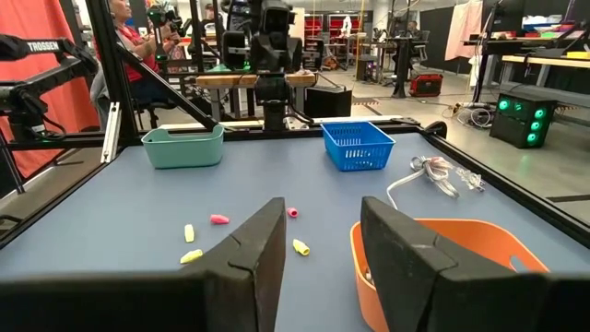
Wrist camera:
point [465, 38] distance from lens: 4.2 m.
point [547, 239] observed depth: 0.4 m.
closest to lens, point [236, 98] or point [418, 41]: Point [236, 98].
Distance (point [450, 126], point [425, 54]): 1.7 m.
